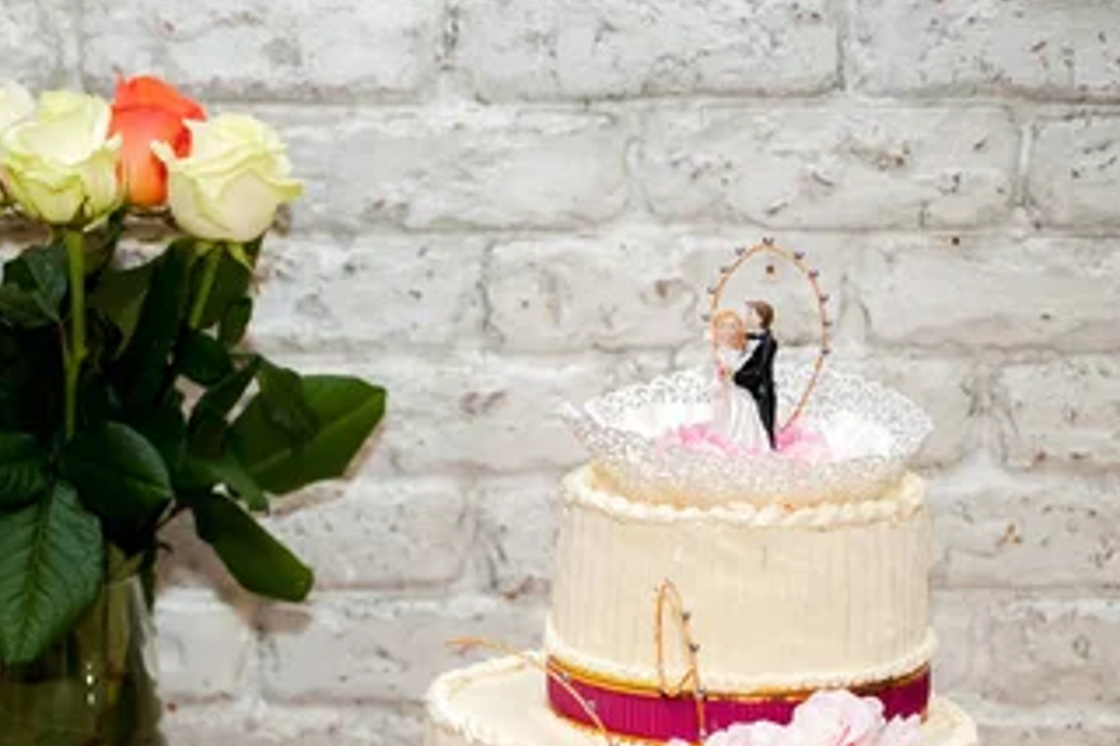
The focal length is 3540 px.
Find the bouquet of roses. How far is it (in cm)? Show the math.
Location: (64, 351)
Edge pixels: (8, 85), (92, 604)
Size in the image = √((92 − 8)² + (604 − 85)²) = 526 px
Physical size ≈ 26.4 cm
Depth = focal length × physical size ÷ size in the image = 3540 × 26.4 ÷ 526 = 177.7 cm
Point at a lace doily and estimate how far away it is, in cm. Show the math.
Location: (719, 474)
Edge pixels: (579, 439), (925, 439)
Size in the image = 925 − 579 = 346 px
Physical size ≈ 15.8 cm
Depth = focal length × physical size ÷ size in the image = 3540 × 15.8 ÷ 346 = 161.7 cm
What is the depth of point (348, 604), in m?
1.990
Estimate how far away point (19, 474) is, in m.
1.774
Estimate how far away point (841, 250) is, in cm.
191.9
